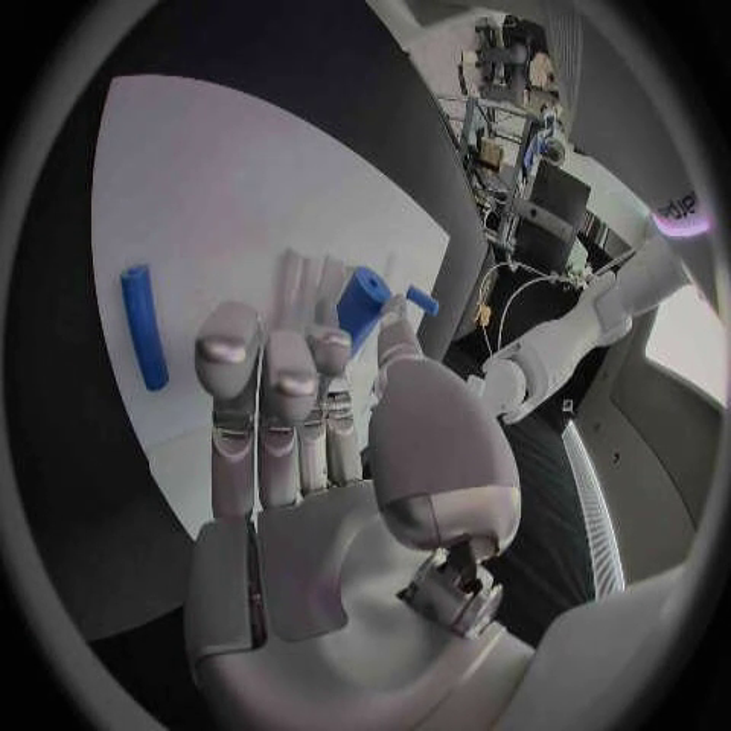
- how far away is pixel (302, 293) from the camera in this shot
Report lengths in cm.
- Roughly 15.0 centimetres from the viewpoint.
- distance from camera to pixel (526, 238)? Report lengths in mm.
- 842 millimetres from the camera.
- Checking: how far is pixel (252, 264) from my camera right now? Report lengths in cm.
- Around 11.2 centimetres.
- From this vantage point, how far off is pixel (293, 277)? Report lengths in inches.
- Roughly 5.5 inches from the viewpoint.
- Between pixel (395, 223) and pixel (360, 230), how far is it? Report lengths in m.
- Somewhere around 0.051 metres.
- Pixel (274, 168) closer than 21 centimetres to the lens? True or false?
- true
